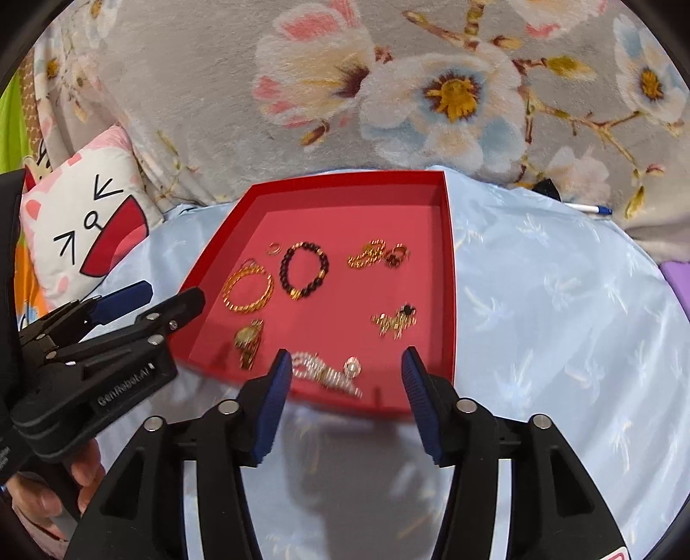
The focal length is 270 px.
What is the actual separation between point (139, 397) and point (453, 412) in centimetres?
11.3

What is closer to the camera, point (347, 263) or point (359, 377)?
point (359, 377)

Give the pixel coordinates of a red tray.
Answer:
(446, 266)

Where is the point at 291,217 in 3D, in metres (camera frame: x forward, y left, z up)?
(0.334, 0.072, 0.094)

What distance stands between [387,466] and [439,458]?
10.7 centimetres

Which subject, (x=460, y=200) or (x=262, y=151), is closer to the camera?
(x=460, y=200)

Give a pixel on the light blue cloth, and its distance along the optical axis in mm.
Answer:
[561,323], 182 mm

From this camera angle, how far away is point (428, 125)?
28.3cm

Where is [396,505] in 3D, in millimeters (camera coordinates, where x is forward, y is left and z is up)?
(126, -31, -138)

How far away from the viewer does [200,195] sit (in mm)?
469

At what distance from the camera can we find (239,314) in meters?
0.25

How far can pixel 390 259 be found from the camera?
25.5 centimetres

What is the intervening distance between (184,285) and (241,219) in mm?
118

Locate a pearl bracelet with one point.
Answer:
(328, 374)

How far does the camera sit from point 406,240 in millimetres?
268

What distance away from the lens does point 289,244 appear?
0.30 metres

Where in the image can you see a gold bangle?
(249, 290)

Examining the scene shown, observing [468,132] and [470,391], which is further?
[468,132]

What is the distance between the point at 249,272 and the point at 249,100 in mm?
252

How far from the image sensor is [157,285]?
1.035ft

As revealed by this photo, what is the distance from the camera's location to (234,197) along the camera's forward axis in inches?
18.13

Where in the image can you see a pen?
(589, 208)

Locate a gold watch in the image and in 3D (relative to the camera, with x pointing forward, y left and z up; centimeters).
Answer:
[249, 340], at (21.1, 8.2, -4.3)
